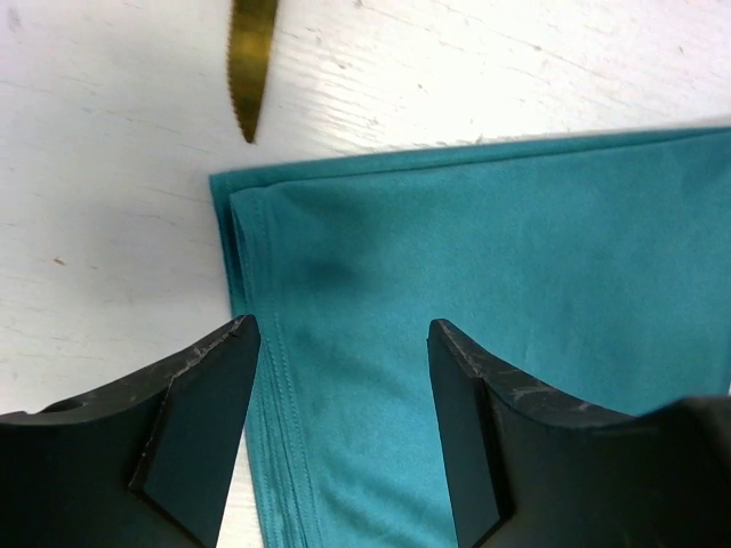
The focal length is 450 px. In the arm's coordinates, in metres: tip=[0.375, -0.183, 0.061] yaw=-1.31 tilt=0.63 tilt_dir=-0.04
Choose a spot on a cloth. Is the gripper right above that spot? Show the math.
Cloth: at (575, 254)
Going straight down, the gripper lands at: (323, 290)
Gap right in the picture ≈ 0.115 m
Gap up in the picture ≈ 0.012 m
Picture right, in the arm's axes = (cos(yaw), sin(yaw)) = (cos(-1.31), sin(-1.31)) = (0.258, -0.966)
Picture up, in the arm's axes = (-sin(yaw), cos(yaw)) = (0.966, 0.258)
Move = gap right × picture right + gap up × picture up = 0.115 × (0.258, -0.966) + 0.012 × (0.966, 0.258) = (0.041, -0.108) m
Goal = tip + move = (0.375, -0.183) + (0.041, -0.108) = (0.416, -0.291) m
Length of the move = √(0.041² + (-0.108)²) = 0.116 m
Lined up (within 0.02 m)? 0.116 ≥ 0.02, so no
